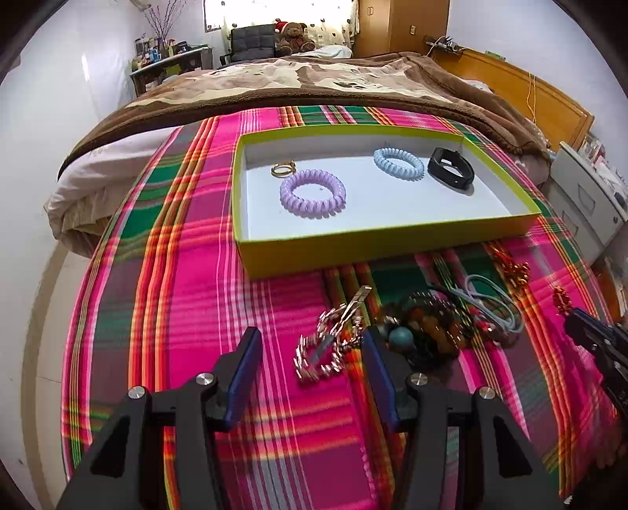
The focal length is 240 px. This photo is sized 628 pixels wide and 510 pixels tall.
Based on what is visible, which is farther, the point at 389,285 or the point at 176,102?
the point at 176,102

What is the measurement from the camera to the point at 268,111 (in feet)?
1.048

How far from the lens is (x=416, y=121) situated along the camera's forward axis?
0.322 meters

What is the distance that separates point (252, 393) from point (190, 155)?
0.267 meters

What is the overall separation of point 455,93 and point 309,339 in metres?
1.378

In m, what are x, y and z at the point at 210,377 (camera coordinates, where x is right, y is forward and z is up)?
(-0.036, 0.076, -0.039)

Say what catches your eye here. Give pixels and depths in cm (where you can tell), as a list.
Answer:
- chain bracelet [326, 345]
- yellow tray [353, 247]: 13.7 cm

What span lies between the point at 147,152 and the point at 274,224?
17.08 inches

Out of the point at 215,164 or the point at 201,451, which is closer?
the point at 201,451

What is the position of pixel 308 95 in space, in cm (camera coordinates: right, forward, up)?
(-0.3, 42.8, 38.0)

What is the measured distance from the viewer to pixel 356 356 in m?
0.120

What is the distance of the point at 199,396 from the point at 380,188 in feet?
0.660

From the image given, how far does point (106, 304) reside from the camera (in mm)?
127

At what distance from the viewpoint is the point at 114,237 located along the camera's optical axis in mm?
163

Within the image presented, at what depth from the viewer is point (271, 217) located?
0.175 metres

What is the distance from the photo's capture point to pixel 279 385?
0.111m

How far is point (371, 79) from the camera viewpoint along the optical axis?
0.843 meters

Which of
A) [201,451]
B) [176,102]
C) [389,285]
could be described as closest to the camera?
[201,451]
